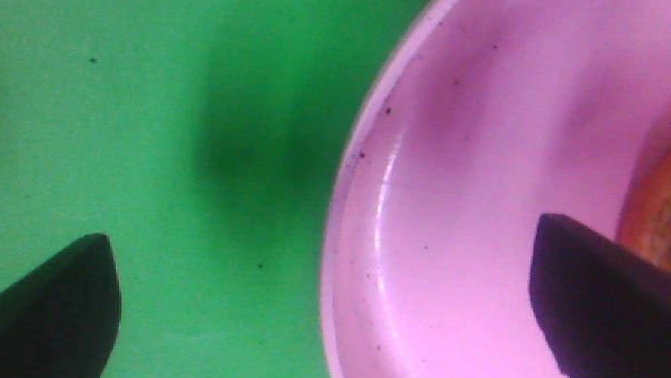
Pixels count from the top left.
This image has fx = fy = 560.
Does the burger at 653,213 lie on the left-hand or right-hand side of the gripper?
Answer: right
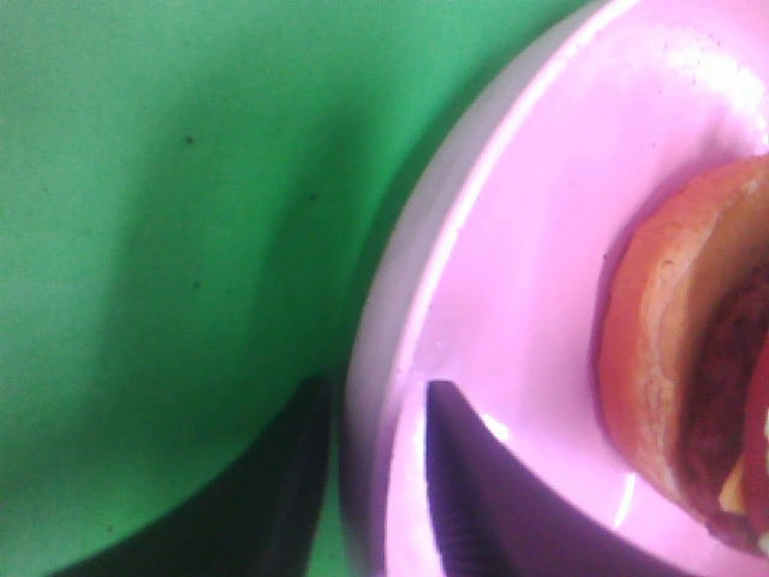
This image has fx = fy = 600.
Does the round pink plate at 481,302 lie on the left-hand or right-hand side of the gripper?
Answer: right
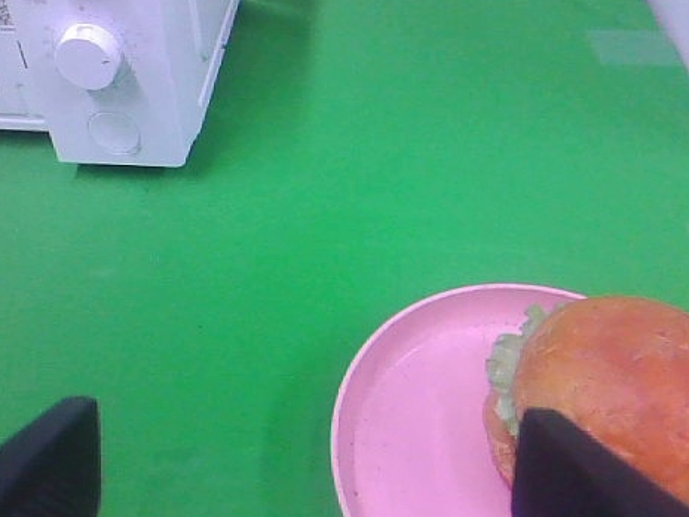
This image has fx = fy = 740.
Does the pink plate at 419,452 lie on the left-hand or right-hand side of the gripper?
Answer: right
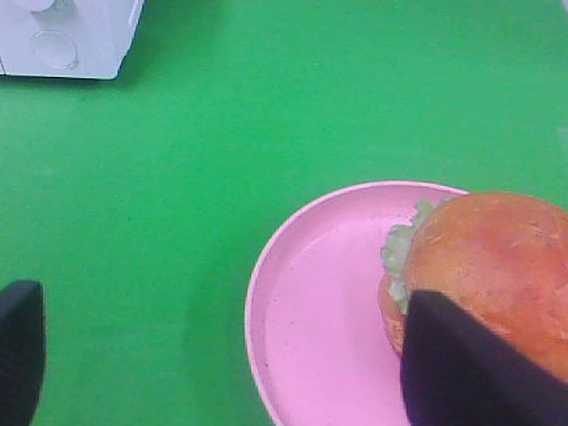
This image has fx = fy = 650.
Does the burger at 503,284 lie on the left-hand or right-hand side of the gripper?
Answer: right
